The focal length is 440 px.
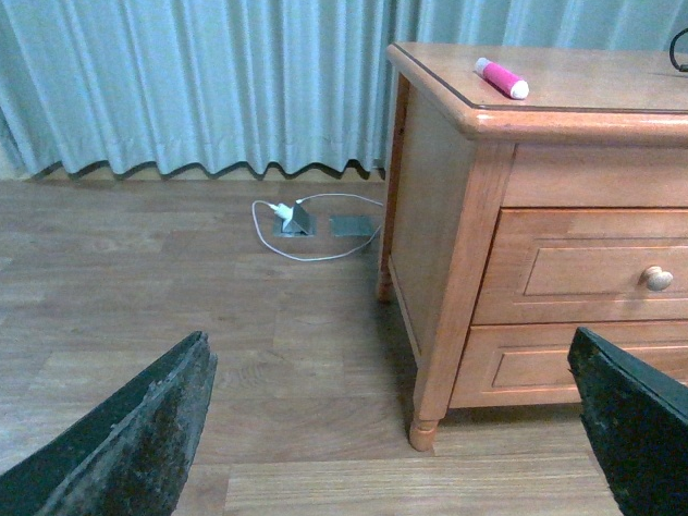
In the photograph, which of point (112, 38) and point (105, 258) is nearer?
point (105, 258)

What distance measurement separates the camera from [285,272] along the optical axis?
1056 mm

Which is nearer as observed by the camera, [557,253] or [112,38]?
[557,253]

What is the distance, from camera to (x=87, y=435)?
0.066 meters

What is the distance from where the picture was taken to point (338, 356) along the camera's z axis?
2.720ft

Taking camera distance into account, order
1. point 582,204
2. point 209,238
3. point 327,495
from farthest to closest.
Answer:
point 209,238, point 327,495, point 582,204

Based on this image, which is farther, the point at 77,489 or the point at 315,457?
the point at 315,457

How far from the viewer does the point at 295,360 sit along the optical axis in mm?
815

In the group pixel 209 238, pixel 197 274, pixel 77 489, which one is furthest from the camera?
pixel 209 238

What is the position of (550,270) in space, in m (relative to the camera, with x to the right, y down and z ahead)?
(0.222, 0.014, 0.465)

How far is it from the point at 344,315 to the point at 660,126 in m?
0.665

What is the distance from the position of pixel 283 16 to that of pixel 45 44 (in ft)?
2.224

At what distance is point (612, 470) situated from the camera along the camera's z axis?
0.279 feet

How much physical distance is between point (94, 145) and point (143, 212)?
347 mm

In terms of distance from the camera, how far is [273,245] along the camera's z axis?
3.789 feet

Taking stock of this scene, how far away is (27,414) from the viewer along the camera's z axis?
27.52 inches

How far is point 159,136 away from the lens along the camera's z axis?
1.400 m

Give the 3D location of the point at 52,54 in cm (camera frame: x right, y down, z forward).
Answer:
(-83.8, -58.4, 124.3)

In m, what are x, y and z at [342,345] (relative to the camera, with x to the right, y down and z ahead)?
(-0.003, 0.173, 0.855)

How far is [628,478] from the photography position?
0.265 feet

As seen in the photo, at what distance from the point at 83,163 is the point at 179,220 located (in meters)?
0.477

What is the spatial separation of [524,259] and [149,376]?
0.437 metres

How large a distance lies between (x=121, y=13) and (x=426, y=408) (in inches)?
51.14
